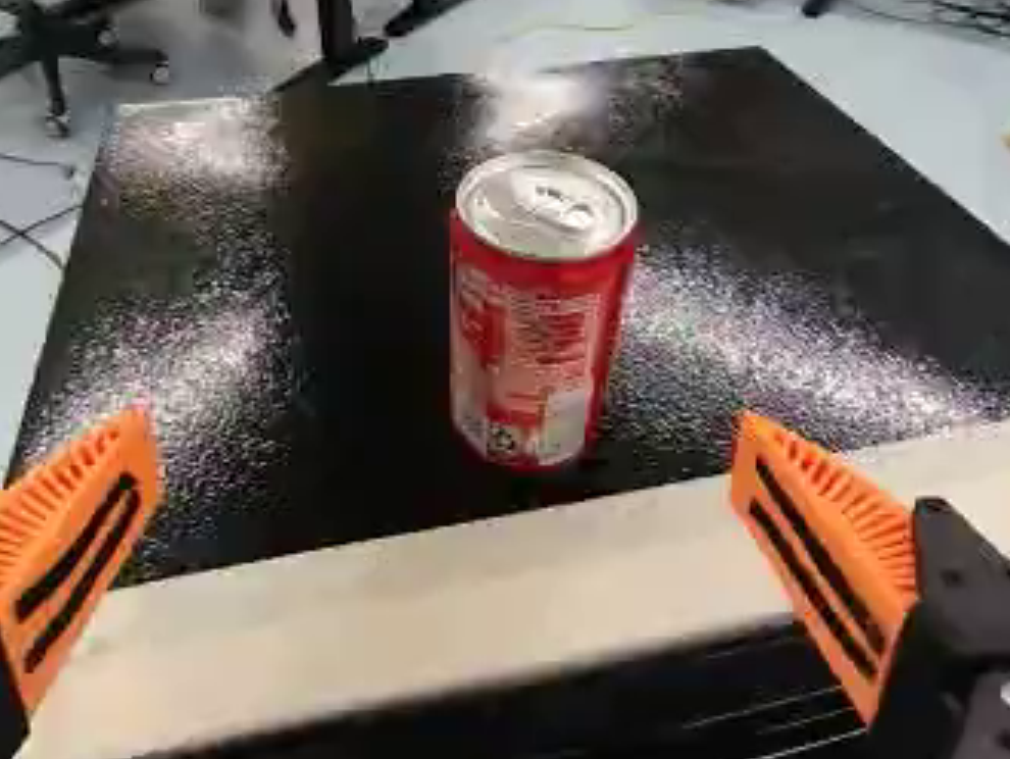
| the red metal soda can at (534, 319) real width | 2.1 inches |
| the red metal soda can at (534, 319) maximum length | 4.4 inches |
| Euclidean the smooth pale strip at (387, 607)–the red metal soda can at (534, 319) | 4.1 inches |
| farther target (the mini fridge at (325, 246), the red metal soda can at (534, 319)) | The mini fridge |
